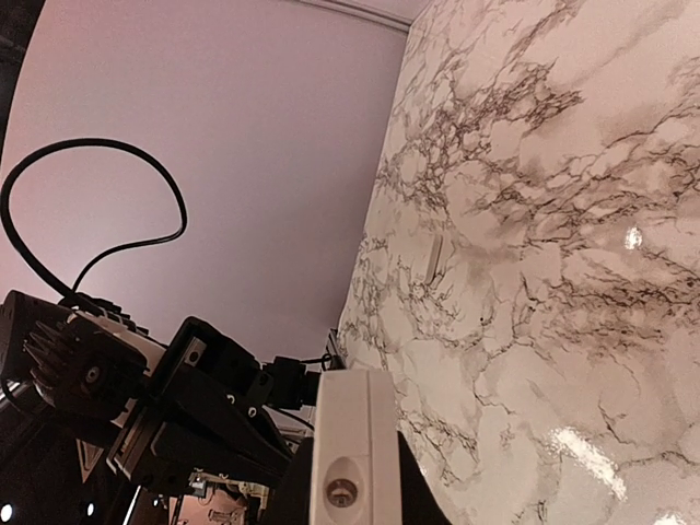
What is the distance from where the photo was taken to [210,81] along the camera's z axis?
72.3 centimetres

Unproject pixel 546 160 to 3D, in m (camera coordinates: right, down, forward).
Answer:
(0.150, -0.073, 0.242)

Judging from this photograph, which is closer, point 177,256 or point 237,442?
point 237,442

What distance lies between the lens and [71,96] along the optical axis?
66.6cm

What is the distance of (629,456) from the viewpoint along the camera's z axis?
0.414ft

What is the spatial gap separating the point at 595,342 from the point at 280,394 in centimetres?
37.3

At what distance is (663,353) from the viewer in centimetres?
12.6

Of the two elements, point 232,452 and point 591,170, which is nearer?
point 232,452

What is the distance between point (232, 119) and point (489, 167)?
600mm

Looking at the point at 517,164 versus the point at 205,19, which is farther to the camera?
the point at 205,19

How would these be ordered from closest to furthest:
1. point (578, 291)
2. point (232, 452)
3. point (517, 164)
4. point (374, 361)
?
point (232, 452) → point (578, 291) → point (517, 164) → point (374, 361)

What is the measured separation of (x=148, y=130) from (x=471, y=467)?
828 mm

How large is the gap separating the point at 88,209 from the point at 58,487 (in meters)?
4.114

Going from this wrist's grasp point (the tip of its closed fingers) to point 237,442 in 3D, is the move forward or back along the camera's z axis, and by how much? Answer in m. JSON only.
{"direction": "forward", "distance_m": 0.059}

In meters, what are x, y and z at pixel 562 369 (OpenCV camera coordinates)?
(0.131, 0.064, 0.190)

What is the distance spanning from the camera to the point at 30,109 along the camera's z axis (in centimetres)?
64.8

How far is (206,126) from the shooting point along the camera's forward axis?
0.737 metres

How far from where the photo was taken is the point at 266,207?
2.568 ft

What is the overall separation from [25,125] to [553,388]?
1.085 metres

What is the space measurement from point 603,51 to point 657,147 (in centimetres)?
9.0

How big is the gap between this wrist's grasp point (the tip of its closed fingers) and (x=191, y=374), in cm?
10.5

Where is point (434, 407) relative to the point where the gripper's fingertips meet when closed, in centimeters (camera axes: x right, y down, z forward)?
(8.5, 8.7, 23.4)

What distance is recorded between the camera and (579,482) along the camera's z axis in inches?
5.88

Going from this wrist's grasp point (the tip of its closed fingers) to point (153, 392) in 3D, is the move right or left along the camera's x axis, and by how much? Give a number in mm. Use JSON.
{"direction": "left", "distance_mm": 99}

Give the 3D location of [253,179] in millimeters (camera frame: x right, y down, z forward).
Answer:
(-186, -169, 770)

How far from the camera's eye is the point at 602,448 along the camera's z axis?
0.144m

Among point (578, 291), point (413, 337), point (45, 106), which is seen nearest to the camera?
point (578, 291)
